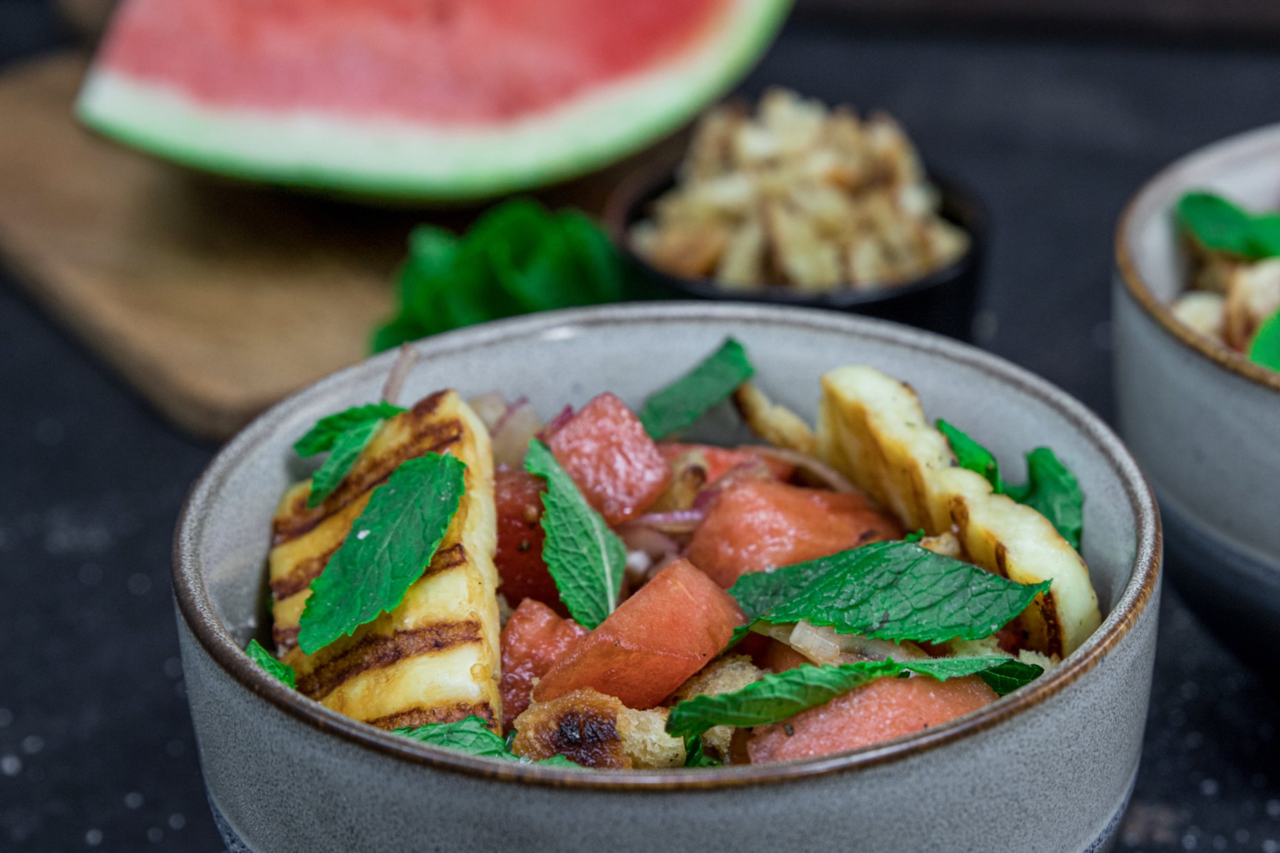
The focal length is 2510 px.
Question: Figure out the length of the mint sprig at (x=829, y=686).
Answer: around 2.2 inches

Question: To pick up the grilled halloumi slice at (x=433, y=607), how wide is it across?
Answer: around 1.4 inches

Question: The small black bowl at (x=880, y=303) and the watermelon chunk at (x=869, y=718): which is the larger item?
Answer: the small black bowl

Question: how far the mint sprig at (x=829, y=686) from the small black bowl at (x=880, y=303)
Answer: around 9.8 inches

